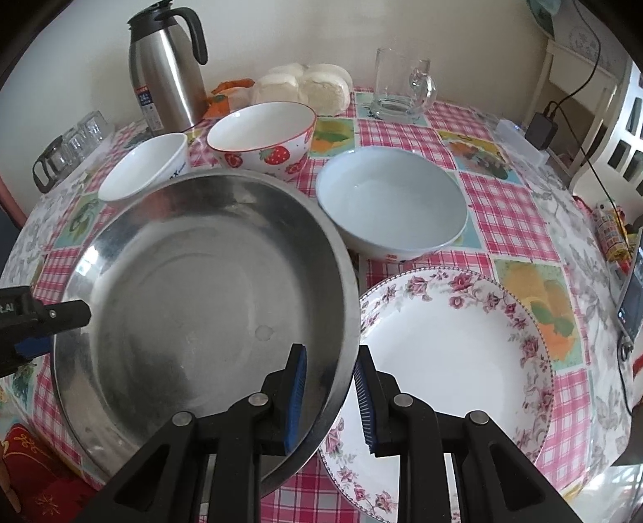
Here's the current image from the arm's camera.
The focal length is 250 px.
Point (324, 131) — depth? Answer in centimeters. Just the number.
31.7
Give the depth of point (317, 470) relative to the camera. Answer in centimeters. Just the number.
12.1
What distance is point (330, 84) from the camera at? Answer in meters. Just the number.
0.297
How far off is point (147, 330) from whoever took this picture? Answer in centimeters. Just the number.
14.5
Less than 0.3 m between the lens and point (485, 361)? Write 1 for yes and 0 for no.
1
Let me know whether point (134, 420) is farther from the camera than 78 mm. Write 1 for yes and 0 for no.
1
